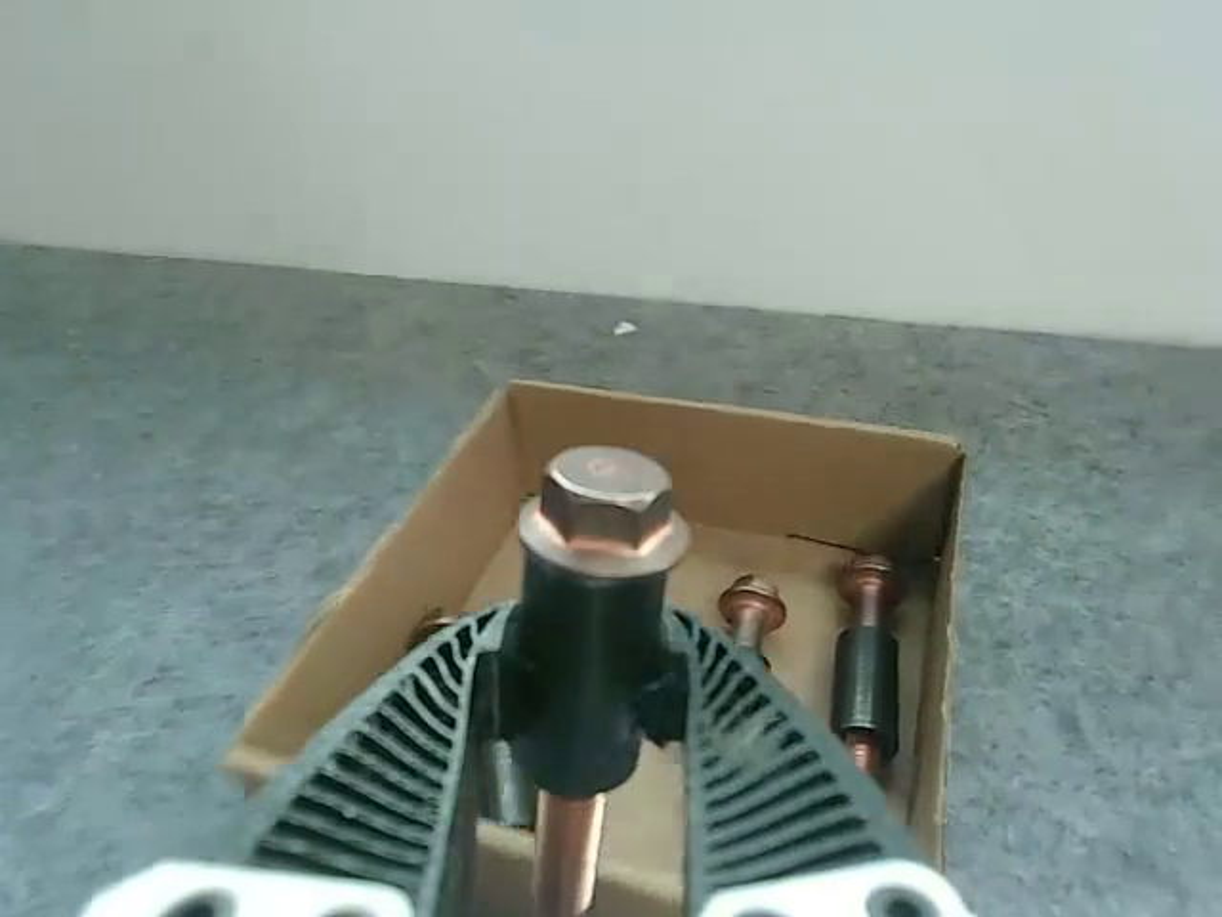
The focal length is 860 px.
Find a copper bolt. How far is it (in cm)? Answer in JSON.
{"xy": [753, 610], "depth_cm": 26.2}
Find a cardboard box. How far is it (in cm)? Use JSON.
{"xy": [783, 495], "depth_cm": 29.2}
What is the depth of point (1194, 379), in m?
0.358
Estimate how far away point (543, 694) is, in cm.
11.3
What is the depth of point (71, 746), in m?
0.263
